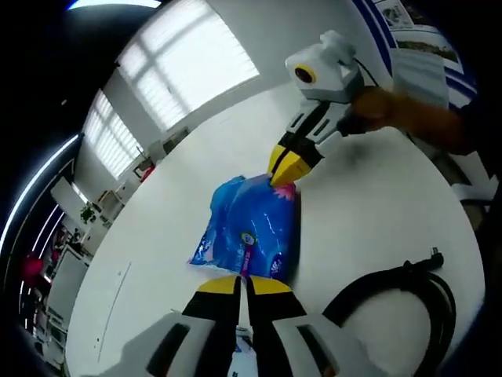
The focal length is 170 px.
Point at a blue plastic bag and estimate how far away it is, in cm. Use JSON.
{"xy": [246, 239], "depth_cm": 14.9}
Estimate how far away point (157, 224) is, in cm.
35.5
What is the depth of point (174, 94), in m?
1.86
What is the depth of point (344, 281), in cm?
10.8
